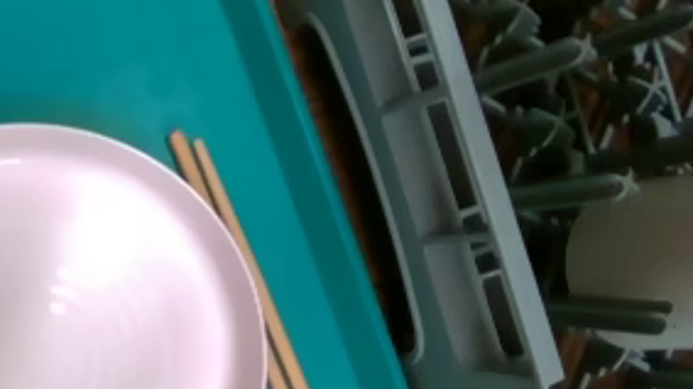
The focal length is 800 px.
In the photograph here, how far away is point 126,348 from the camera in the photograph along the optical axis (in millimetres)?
316

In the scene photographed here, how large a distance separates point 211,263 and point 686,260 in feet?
0.59

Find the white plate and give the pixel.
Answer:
(20, 360)

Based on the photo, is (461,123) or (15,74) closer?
(461,123)

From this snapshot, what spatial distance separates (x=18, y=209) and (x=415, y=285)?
163 mm

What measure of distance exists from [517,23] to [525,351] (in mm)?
158

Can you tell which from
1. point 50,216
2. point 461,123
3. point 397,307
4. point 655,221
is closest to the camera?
point 461,123

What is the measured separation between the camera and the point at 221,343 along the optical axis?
32.8 centimetres

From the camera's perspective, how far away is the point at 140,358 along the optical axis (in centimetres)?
31.8

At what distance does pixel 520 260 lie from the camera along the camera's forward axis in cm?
27.8

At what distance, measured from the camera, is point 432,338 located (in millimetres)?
332

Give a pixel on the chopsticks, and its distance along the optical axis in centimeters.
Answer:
(275, 373), 33.9 centimeters

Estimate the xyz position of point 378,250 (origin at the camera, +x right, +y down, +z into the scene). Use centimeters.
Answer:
(1.3, 2.5, 36.1)

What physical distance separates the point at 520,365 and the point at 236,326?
0.367 feet

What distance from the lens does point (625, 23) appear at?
1.327 ft

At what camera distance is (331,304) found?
35.7 cm

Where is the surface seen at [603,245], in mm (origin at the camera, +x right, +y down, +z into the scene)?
(104, 22, 349)

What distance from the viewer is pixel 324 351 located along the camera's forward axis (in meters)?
0.35
